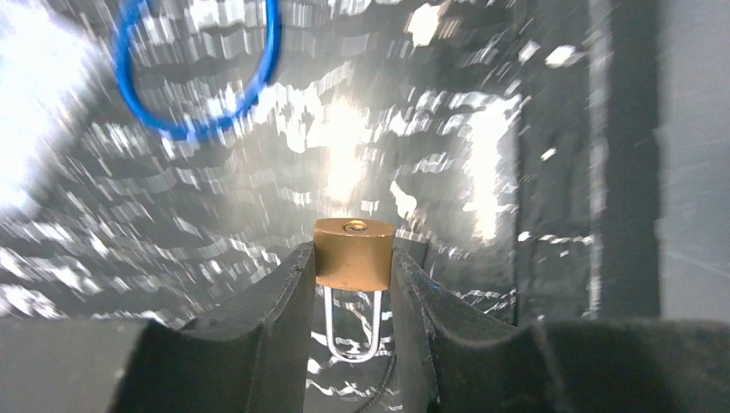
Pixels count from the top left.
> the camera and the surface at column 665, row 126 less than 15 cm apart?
no
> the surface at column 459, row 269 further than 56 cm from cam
no
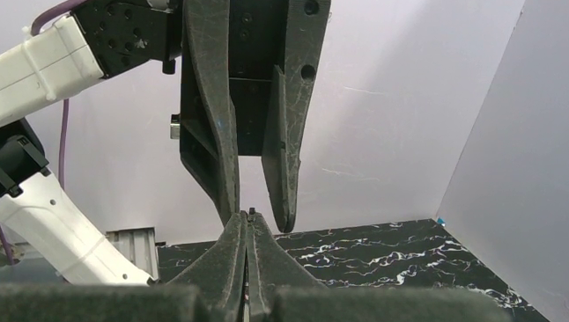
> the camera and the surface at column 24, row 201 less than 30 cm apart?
no
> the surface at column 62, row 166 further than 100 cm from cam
no
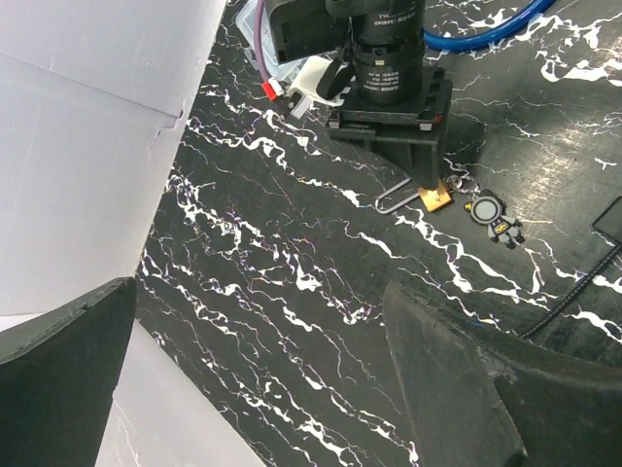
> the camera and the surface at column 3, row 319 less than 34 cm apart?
no
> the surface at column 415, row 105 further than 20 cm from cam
yes
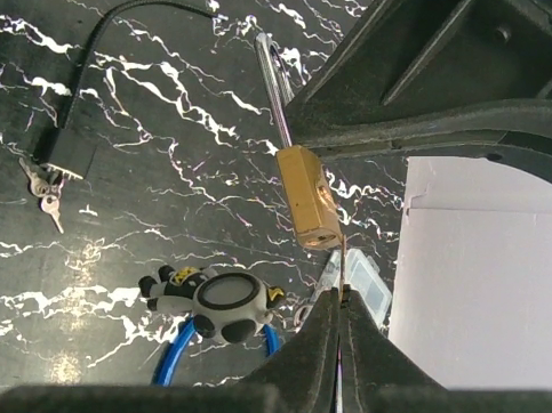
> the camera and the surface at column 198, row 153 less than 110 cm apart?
yes
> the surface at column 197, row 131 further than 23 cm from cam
yes
